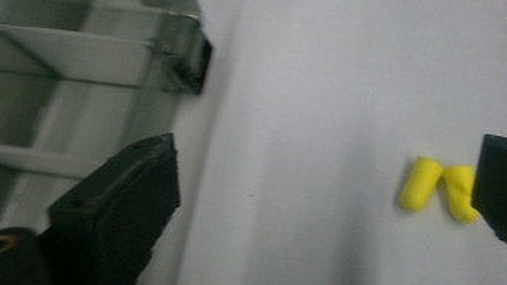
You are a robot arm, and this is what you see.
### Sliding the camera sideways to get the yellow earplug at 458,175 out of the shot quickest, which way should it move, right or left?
Left.

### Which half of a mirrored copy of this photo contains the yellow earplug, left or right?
Left.

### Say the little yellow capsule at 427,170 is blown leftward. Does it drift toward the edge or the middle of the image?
The middle.

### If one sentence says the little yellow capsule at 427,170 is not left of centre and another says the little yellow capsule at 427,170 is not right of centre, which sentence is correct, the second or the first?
The first.

